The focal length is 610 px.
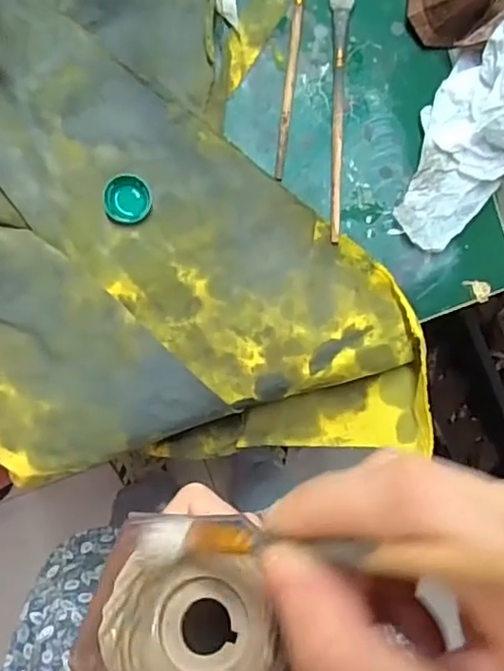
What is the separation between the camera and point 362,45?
0.444 m

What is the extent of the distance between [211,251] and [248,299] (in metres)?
0.044

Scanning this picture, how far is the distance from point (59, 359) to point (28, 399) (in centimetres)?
3.7

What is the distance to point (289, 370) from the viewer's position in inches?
17.92

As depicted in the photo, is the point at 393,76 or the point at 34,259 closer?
the point at 34,259

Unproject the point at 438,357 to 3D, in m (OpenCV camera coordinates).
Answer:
(0.300, 0.036, 0.992)

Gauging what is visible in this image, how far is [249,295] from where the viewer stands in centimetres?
44.6

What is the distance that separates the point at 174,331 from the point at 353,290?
5.38 inches

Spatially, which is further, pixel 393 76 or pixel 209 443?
pixel 209 443

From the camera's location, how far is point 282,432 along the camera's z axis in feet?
1.708

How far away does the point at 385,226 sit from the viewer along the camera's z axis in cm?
45.7

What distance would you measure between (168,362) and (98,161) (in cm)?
14.6

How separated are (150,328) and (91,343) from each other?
0.151 ft

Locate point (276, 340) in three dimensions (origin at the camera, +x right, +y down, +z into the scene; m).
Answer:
(0.018, 0.004, 0.450)

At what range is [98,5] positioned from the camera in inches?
16.25

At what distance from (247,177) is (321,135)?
6.6cm

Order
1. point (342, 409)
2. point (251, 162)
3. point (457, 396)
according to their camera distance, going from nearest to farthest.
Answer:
point (251, 162) < point (342, 409) < point (457, 396)

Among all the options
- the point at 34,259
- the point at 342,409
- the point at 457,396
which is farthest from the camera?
the point at 457,396

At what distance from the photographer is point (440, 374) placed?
99.8 cm

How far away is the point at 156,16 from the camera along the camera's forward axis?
1.373 feet

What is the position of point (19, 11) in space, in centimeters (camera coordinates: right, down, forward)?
(-15.2, -21.1, 39.7)

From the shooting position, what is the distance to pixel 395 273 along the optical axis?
46.5 centimetres

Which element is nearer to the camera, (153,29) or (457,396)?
(153,29)
